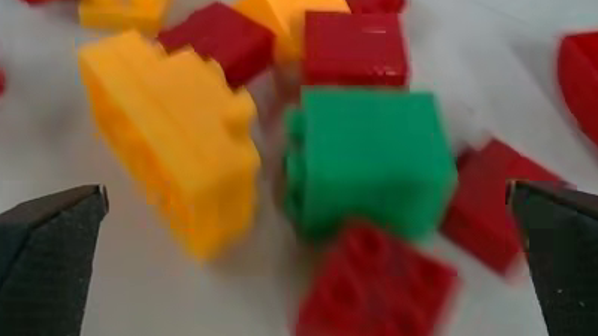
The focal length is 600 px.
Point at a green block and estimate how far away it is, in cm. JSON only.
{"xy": [368, 159], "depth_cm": 15.5}
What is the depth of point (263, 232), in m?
0.175
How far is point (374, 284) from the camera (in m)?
0.147
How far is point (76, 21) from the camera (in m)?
0.223
